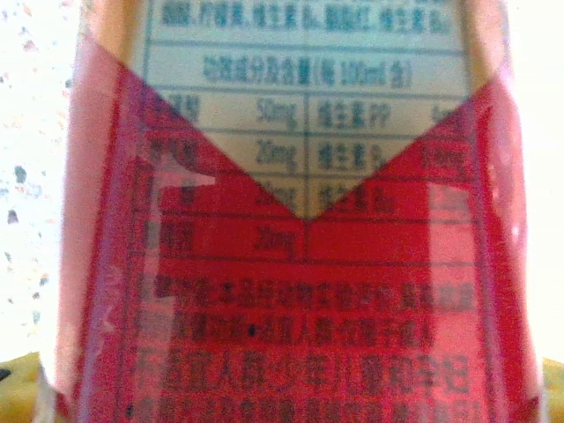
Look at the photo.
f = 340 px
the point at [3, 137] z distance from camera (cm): 9.3
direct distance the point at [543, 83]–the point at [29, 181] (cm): 15.6
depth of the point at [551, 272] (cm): 10.7
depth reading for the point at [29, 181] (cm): 9.3
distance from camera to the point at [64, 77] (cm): 9.5
